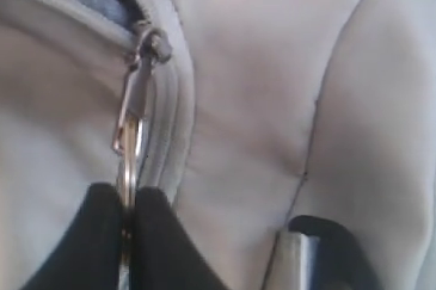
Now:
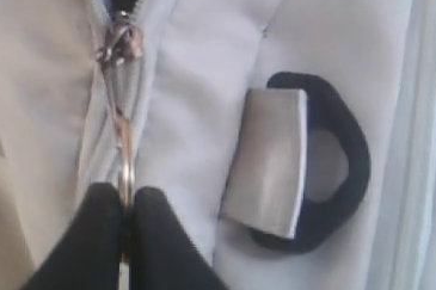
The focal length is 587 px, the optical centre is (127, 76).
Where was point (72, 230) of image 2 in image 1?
on the gripper
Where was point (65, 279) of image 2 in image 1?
on the gripper
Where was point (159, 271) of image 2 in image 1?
on the gripper
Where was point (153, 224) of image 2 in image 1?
on the gripper
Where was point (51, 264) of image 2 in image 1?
on the gripper
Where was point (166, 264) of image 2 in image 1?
on the gripper
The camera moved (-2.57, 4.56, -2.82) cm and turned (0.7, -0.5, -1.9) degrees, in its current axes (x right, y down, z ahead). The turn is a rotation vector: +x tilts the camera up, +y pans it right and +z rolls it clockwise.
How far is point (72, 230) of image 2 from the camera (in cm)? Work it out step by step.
Match in image 1: it moves with the camera, so can't triangulate
Estimated depth ≈ 9.6 cm
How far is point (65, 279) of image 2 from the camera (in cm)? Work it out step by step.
Match in image 1: it moves with the camera, so can't triangulate
Estimated depth ≈ 8.1 cm
